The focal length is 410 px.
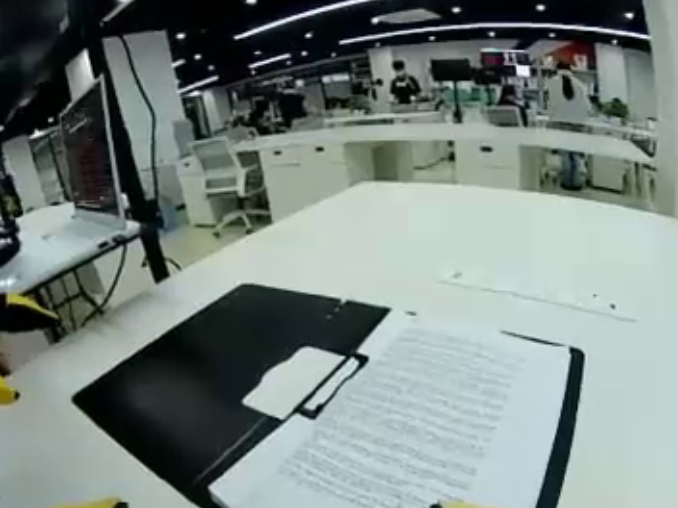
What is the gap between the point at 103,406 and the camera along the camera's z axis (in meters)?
0.366

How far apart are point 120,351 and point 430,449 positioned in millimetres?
419

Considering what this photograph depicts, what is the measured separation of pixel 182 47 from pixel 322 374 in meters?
5.901

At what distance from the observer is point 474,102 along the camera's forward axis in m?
5.245

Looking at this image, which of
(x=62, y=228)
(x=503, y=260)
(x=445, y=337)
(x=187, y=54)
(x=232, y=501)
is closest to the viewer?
(x=232, y=501)

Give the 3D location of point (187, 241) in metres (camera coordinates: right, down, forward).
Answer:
(-1.350, -0.142, 3.510)

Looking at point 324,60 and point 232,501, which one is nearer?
point 232,501

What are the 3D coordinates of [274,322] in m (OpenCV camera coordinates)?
(-0.080, 0.085, 0.501)

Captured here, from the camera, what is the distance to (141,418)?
1.132 feet

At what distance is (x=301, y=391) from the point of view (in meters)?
0.365

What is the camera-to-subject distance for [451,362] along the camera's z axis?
37.1 cm

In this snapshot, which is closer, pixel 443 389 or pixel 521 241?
pixel 443 389

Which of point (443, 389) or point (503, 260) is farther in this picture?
point (503, 260)

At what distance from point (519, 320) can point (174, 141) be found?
4.344 meters

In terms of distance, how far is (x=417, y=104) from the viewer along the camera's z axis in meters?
5.300

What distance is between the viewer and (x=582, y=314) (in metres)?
0.440

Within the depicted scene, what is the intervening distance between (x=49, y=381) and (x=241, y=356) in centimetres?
28.1

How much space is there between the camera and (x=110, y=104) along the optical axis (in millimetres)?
516

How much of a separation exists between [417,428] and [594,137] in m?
3.165

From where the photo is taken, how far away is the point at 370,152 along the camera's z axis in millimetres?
3064

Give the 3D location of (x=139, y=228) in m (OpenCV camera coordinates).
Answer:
(-0.307, -0.050, 0.584)

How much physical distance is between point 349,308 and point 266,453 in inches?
9.94

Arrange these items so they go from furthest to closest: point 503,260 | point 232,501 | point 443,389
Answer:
point 503,260
point 443,389
point 232,501
